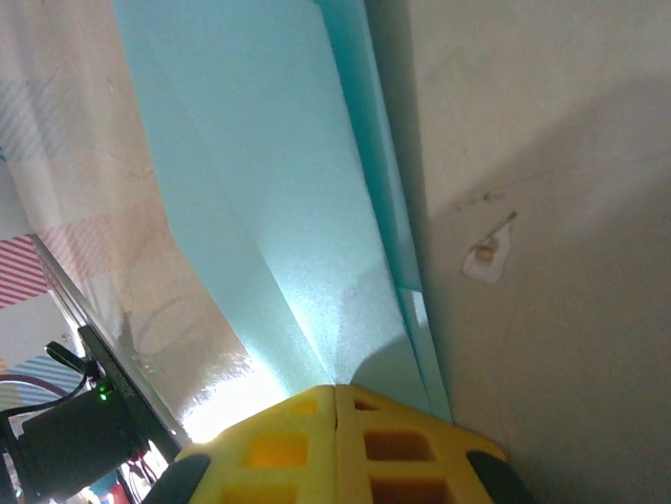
I want to know how far the tiny white fleck near column 488, row 253 is from the paper near column 263, row 189. 4.9cm.
The spot at pixel column 412, row 425: more than 17cm from the lens or not? (Y/N) N.
Estimate the real-world distance between the spot at pixel column 114, row 479 and the spot at pixel column 642, row 79. 73.0cm.
Say the depth of the paper near column 263, row 189. 8.7cm.
Which object has the greater depth, the tiny white fleck near column 488, row 253 or the spot at pixel column 243, row 96? The spot at pixel column 243, row 96.
Does the spot at pixel column 617, row 357 fall at a range of less than 3cm from the camera? (Y/N) N.
The spot at pixel column 307, row 129 is how far from the camera? 7.0cm.
